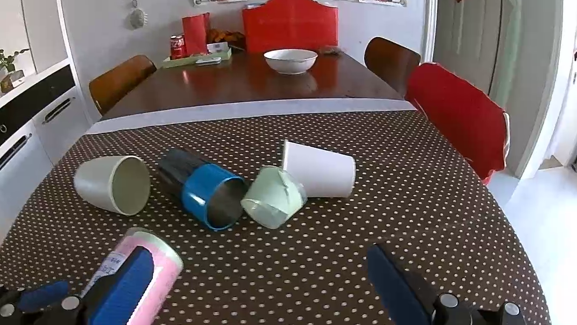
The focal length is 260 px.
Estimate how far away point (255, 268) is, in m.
0.268
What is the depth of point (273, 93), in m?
0.655
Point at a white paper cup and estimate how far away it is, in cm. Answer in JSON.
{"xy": [325, 174], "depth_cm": 30.3}
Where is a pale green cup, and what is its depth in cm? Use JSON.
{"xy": [275, 195], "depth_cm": 28.3}
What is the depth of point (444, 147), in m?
0.415
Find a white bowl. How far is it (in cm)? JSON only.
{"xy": [287, 62], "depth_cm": 75.3}
